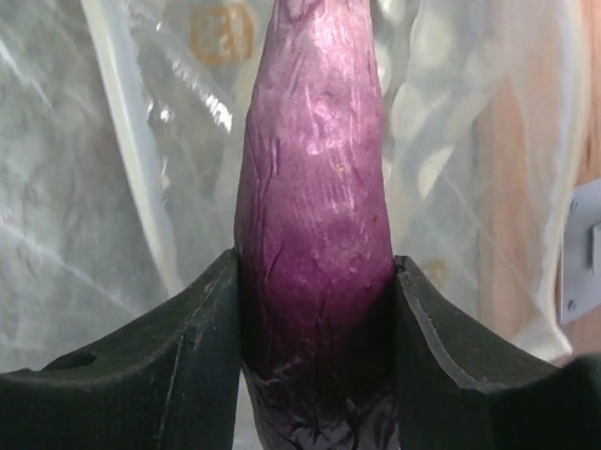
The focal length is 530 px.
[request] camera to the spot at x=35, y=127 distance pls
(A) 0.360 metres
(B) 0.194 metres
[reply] B
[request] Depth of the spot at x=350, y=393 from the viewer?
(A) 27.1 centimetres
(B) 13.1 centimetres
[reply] B
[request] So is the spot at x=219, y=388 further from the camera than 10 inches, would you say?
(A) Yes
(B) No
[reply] B
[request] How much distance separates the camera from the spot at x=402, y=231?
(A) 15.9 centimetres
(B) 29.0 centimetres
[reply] B
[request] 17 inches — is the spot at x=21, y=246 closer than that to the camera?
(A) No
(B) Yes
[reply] B
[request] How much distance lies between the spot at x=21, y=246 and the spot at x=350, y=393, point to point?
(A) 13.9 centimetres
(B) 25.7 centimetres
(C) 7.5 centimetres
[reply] A
